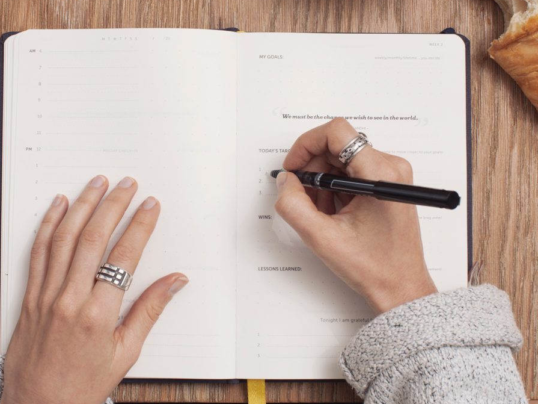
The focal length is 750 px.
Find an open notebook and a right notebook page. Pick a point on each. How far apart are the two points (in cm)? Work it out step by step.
Open notebook: pixel (224, 177), depth: about 47.8 cm
Right notebook page: pixel (394, 121), depth: about 48.0 cm
Gap across the image: about 11.5 cm
Depth gap = 48.0 - 47.8 = 0.2 cm
Total distance = sqrt(gap across the image^2 + depth gap^2) = sqrt(11.5^2 + 0.2^2) = 11.5 cm
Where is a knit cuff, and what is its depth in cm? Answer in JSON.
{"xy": [429, 330], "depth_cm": 42.6}
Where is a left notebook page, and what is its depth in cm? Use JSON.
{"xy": [140, 140], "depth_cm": 47.9}
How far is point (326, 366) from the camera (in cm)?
46.7
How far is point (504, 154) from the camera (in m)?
0.486
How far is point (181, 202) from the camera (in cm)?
47.6
